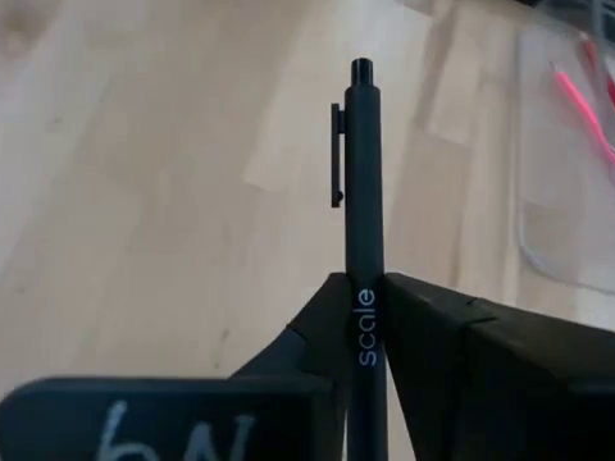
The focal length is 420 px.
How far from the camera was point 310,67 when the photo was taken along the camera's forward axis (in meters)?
0.287

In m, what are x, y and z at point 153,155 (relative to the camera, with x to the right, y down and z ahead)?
(-0.090, -0.044, 0.244)

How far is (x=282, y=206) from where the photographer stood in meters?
0.251

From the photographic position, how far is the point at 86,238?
0.222 metres

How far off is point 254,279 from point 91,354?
8.8cm

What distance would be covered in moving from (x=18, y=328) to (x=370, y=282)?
7.40 inches

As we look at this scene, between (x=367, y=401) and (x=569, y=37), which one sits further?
(x=569, y=37)

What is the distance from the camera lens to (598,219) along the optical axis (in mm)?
298

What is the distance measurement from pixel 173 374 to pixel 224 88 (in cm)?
17.4

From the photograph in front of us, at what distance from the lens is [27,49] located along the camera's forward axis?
9.79 inches

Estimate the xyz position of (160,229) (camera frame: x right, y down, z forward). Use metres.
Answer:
(-0.081, 0.000, 0.232)

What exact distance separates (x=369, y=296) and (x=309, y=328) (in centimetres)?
3.2

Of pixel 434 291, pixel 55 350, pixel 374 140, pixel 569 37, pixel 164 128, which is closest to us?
pixel 434 291

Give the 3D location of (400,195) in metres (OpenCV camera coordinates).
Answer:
(0.061, -0.023, 0.270)

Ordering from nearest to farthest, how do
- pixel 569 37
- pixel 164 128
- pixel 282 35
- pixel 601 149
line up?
1. pixel 164 128
2. pixel 282 35
3. pixel 601 149
4. pixel 569 37

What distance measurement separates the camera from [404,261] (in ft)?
0.839

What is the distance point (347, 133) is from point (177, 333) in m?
0.152

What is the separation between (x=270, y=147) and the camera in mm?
261

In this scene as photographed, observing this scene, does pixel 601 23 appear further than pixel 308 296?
Yes

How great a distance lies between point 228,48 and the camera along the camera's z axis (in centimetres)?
27.9

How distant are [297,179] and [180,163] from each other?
0.071m

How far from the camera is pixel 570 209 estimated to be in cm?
29.5

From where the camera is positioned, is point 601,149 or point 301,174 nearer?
point 301,174
